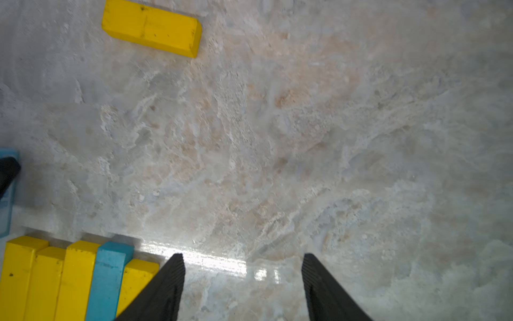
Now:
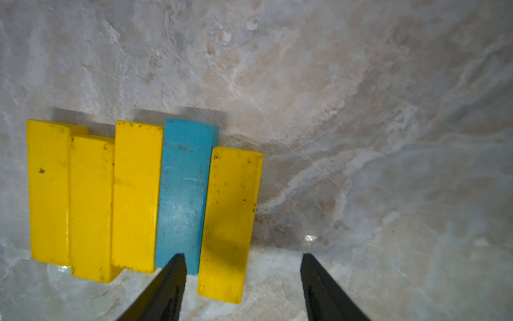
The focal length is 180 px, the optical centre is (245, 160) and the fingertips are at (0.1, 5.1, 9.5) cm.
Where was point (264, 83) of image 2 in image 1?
[162, 224]
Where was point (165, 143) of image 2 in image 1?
[96, 262]
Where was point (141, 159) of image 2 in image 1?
[80, 270]
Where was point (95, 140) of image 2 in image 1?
[52, 257]
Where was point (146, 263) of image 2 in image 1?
out of view
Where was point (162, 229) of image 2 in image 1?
[89, 315]
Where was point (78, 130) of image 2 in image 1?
[41, 246]
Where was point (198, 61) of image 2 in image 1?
[124, 208]
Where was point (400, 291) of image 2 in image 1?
out of view
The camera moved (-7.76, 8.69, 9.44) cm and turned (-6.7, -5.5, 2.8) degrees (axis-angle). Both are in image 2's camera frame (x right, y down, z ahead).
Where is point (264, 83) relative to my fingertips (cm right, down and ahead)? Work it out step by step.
Same point in image 1: (162, 224)
Lens distortion: small, but non-square pixels can throw off triangulation
Depth: about 10.9 cm
Right of the camera: about 1.2 cm
Down from the camera: about -4.4 cm
Offset = (right, down, depth) - fingertips = (1.2, -4.4, 10.9) - (0.1, 5.1, 9.5) = (1.1, -9.5, 1.4) cm
Between the fingers? no
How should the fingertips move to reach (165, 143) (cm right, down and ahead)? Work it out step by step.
Same point in image 1: (96, 262)
Lens distortion: small, but non-square pixels can throw off triangulation
Depth: about 10.4 cm
Right of the camera = (x - centre x) * depth / focal length = (165 - 245) * 10.4 / 180 = -4.6 cm
Down from the camera = (y - centre y) * depth / focal length = (143 - 160) * 10.4 / 180 = -1.0 cm
Offset = (right, down, depth) - fingertips = (-4.6, -1.0, 10.4) - (0.1, 5.1, 9.5) = (-4.7, -6.1, 0.9) cm
Between the fingers? no
